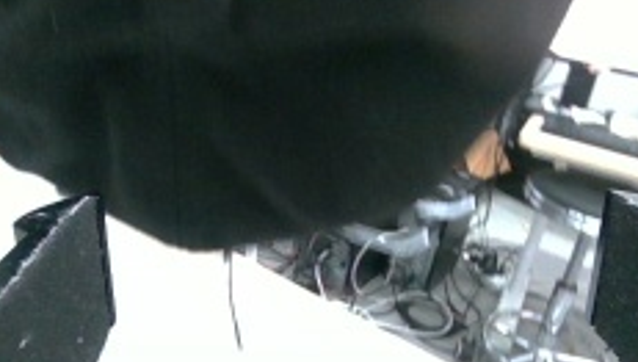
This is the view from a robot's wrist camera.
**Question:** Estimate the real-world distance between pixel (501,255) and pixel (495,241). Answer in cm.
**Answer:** 16.0 cm

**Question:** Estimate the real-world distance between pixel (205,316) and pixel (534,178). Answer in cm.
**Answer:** 109.6 cm

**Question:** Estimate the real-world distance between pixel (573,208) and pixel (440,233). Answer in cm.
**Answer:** 60.9 cm

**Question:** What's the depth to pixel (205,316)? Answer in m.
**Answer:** 0.529 m

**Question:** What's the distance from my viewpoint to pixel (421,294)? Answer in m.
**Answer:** 1.944 m

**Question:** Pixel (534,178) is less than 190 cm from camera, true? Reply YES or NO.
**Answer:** YES

